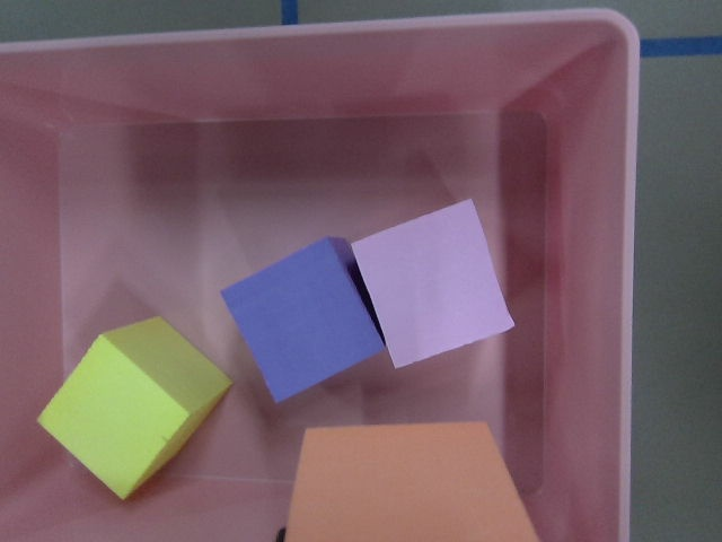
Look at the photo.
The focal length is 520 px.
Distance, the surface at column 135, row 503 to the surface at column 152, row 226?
Between the surface at column 135, row 503 and the surface at column 152, row 226, the distance is 0.165 m.
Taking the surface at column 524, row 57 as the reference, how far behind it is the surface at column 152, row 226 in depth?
Taking the surface at column 524, row 57 as the reference, the surface at column 152, row 226 is farther away by 0.097 m.
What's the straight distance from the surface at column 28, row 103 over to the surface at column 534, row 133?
The surface at column 534, row 133 lies at a distance from the surface at column 28, row 103 of about 0.287 m.
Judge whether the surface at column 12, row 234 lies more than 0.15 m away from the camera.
yes
